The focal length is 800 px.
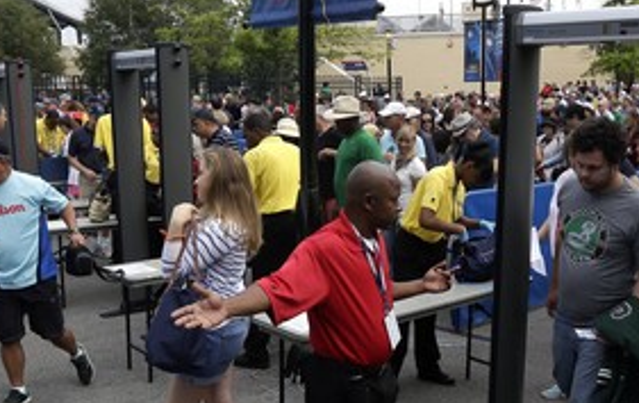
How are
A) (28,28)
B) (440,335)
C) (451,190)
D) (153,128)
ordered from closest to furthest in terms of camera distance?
(451,190) → (440,335) → (153,128) → (28,28)

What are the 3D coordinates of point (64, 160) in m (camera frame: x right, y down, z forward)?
(-3.76, -0.58, 12.67)

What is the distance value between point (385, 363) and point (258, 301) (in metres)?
0.76

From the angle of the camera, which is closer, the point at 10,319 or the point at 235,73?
the point at 10,319

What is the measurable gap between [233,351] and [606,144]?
211 cm

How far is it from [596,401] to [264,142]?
3.77m

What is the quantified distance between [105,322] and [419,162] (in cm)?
346

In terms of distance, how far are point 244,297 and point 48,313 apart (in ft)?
10.8

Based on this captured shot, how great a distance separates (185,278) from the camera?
4099mm

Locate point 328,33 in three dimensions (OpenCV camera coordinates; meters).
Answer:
(0.41, -6.10, 30.20)

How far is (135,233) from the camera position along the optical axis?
8.61 meters

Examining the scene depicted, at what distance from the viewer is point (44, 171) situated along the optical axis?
42.5ft

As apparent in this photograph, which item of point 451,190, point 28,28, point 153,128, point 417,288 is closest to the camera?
point 417,288

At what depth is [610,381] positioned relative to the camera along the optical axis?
375cm

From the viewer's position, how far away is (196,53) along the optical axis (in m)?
33.1

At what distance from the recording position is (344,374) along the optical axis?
3.31 m

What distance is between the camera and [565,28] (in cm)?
374

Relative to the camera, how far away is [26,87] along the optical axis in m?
10.8

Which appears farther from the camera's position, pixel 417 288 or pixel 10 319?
pixel 10 319

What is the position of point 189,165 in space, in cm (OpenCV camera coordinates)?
(-118, -32, 772)

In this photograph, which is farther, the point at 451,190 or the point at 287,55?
the point at 287,55

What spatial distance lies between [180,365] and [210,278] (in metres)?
0.46

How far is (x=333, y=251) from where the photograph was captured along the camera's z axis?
3236 millimetres
